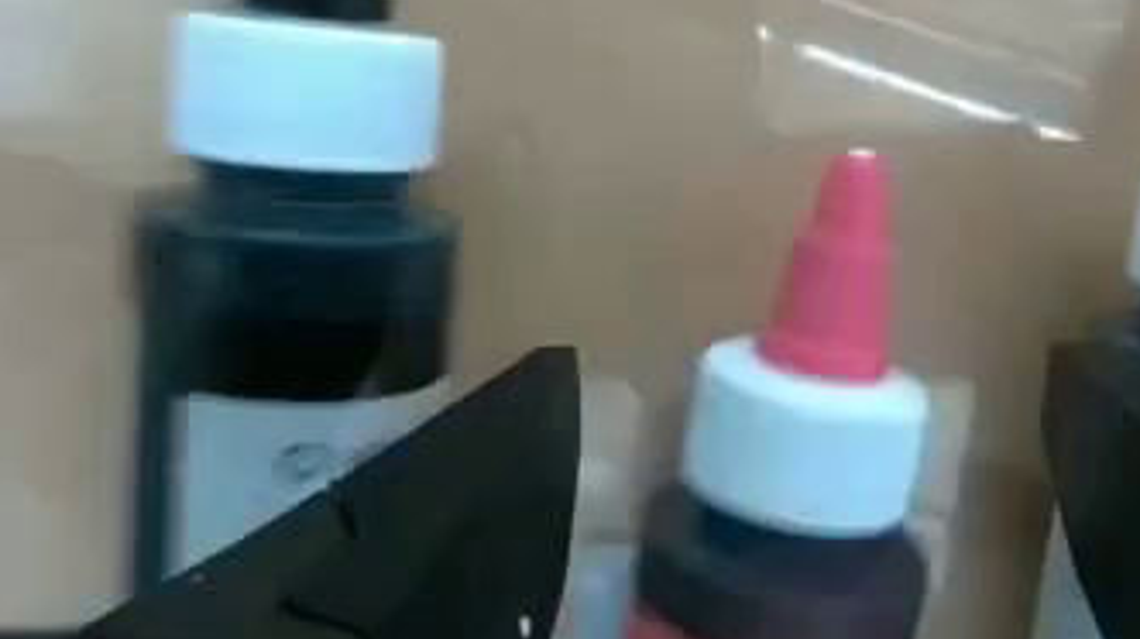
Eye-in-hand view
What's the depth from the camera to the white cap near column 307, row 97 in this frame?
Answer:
11.4 cm
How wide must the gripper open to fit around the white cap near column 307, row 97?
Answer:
1.5 cm
